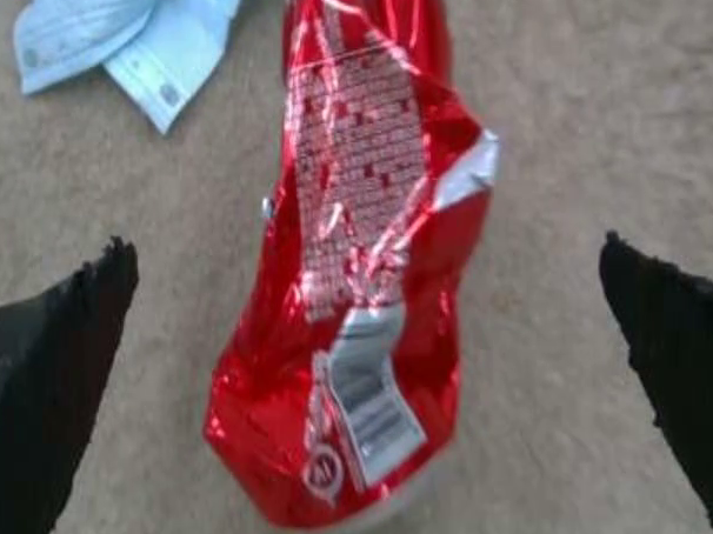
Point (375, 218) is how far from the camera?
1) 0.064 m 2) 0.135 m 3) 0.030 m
2
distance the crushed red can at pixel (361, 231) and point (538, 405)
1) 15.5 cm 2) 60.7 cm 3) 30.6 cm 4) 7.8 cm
4
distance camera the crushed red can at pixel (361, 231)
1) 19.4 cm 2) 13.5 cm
2
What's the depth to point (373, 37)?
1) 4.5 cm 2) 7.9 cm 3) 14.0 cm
3
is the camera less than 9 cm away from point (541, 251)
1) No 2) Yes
1
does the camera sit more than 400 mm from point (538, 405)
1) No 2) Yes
1
